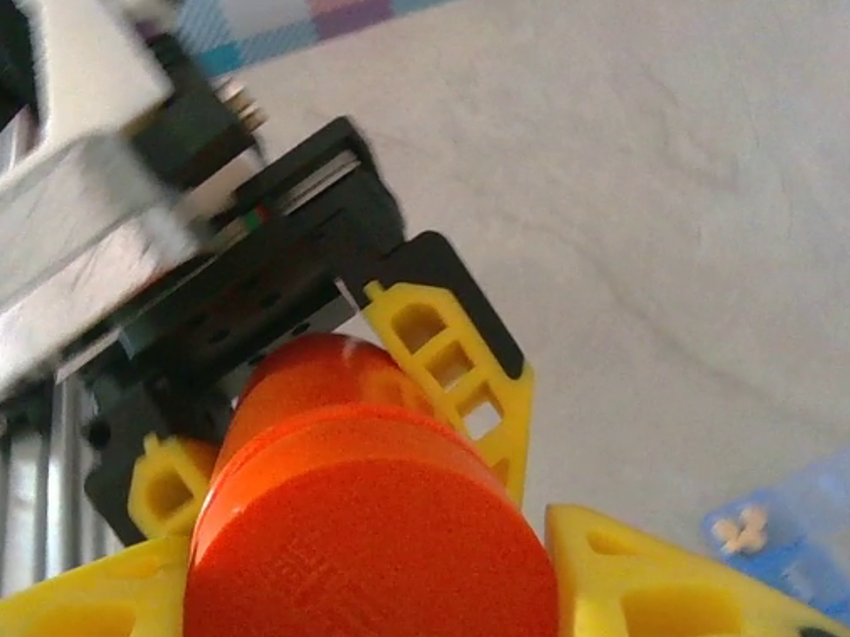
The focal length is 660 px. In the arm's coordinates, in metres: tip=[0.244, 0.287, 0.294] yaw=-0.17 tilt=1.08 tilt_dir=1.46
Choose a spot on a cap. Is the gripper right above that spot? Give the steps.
Cap: at (365, 550)
Where the gripper would land: (340, 564)
Offset right in the picture ≈ 0.005 m
Offset up in the picture ≈ -0.005 m (measured parallel to the ground, though from here the point appears above the landing spot)
Picture right, in the arm's axes = (cos(yaw), sin(yaw)) = (cos(-0.17), sin(-0.17)) = (0.986, -0.169)
Picture up, in the arm's axes = (-sin(yaw), cos(yaw)) = (0.169, 0.986)
Move = offset right × picture right + offset up × picture up = 0.005 × (0.986, -0.169) + (-0.005) × (0.169, 0.986) = (0.004, -0.006) m
Goal = tip + move = (0.244, 0.287) + (0.004, -0.006) = (0.248, 0.281) m
Distance to move = √(0.004² + (-0.006)²) = 0.007 m
Lined up (within 0.02 m)? 0.007 < 0.02, so yes
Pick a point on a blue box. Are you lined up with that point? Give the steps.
Blue box: at (792, 523)
Where the gripper would land: (340, 564)
Offset right in the picture ≈ 0.202 m
Offset up in the picture ≈ 0.079 m
Picture right, in the arm's axes = (cos(yaw), sin(yaw)) = (cos(-0.17), sin(-0.17)) = (0.986, -0.169)
Picture up, in the arm's axes = (-sin(yaw), cos(yaw)) = (0.169, 0.986)
Move = offset right × picture right + offset up × picture up = 0.202 × (0.986, -0.169) + 0.079 × (0.169, 0.986) = (0.213, 0.044) m
Goal = tip + move = (0.244, 0.287) + (0.213, 0.044) = (0.457, 0.331) m
Distance to move = √(0.213² + 0.044²) = 0.217 m
Lined up (within 0.02 m)? 0.217 ≥ 0.02, so no
